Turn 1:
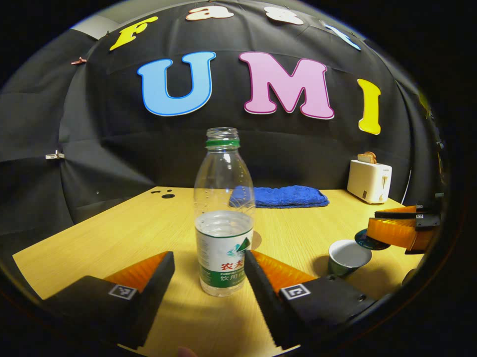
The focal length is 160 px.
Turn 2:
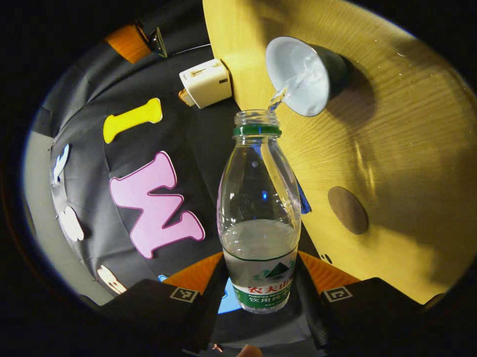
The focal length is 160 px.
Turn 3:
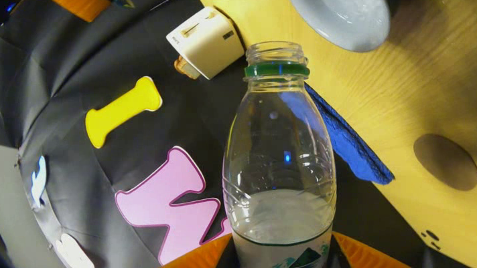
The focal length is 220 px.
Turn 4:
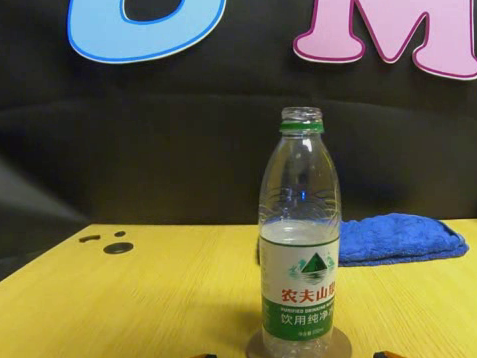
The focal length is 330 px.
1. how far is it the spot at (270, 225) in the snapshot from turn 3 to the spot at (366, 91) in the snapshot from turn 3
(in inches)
~9.0 inches.
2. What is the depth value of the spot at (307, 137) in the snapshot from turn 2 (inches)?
~8.9 inches.
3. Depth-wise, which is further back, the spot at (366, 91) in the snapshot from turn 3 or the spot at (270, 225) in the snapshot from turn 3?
The spot at (366, 91) in the snapshot from turn 3.
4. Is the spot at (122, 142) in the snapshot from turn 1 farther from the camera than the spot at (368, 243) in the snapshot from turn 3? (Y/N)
Y.
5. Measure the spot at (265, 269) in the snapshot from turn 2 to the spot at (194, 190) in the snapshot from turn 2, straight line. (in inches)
~18.4 inches.
